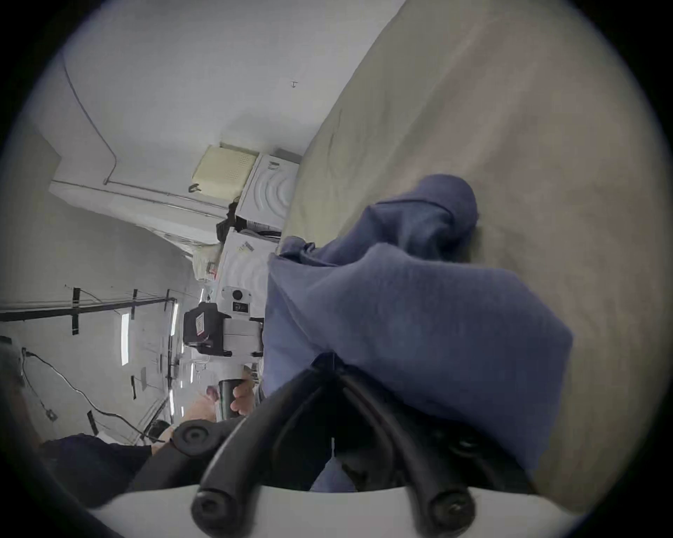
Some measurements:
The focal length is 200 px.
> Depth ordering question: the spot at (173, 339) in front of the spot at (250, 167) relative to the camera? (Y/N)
N
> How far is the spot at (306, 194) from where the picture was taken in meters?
Relative to the camera, the spot at (306, 194) sits at a depth of 0.49 metres.
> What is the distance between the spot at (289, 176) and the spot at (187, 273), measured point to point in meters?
The Euclidean distance from the spot at (289, 176) to the spot at (187, 273) measures 7.34 metres.
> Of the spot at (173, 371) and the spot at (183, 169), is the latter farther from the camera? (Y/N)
N
